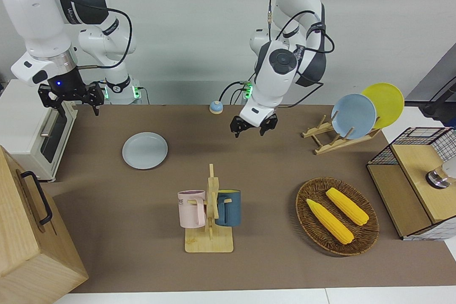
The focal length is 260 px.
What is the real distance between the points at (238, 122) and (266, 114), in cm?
11.8
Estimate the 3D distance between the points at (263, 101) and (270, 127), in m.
0.200
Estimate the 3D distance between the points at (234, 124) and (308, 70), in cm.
26.5
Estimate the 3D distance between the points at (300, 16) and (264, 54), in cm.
20.2
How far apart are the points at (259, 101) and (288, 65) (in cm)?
12.5
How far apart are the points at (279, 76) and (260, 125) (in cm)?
24.2
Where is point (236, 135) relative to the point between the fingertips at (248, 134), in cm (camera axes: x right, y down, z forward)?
-4.8, 0.3, -2.3
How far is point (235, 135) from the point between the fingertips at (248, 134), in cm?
5.4
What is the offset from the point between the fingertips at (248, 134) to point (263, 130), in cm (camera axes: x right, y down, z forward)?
4.7, -1.5, -2.5
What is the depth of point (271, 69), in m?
0.625
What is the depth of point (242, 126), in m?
0.863
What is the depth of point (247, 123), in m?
0.841
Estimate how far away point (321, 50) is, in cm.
69.0
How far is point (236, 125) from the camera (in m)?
0.836
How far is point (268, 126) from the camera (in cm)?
88.7
